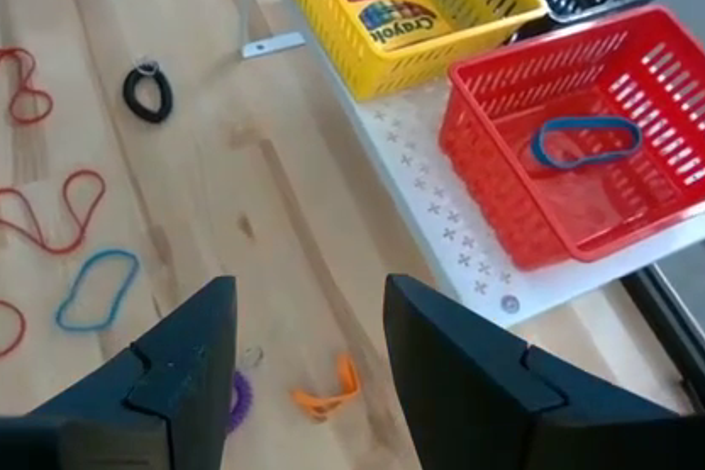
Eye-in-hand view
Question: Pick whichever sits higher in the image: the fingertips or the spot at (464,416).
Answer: the fingertips

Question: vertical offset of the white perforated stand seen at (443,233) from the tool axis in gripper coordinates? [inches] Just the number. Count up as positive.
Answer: -2.3

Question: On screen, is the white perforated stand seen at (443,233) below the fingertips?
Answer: no

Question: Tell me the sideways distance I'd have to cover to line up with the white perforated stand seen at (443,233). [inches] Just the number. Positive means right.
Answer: 3.2

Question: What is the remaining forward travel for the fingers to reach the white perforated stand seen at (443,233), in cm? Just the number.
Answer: 17.5

